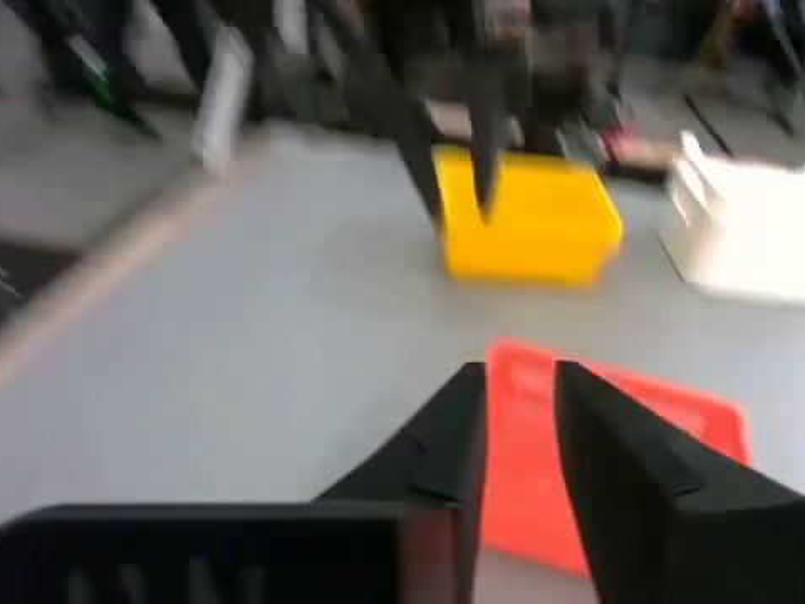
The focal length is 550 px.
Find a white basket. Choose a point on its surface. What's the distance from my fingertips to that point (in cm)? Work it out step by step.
Where the fingertips would meet: at (535, 391), depth ≈ 10.9 cm
White basket: at (780, 235), depth ≈ 47.9 cm
Ahead = object depth − fingertip depth = 47.9 − 10.9 = 37.0 cm
Right of the fingertips ≈ 25.2 cm
Down from the fingertips ≈ -7.4 cm
Total distance = √(ahead² + right² + down²) = √(37.0² + 25.2² + (-7.4)²) = 45.4 cm
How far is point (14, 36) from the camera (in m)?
3.049
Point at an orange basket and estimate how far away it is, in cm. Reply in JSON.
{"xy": [527, 517], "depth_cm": 28.1}
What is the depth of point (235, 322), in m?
0.376
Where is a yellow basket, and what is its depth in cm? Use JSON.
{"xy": [549, 235], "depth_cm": 44.6}
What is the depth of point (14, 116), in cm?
238.8
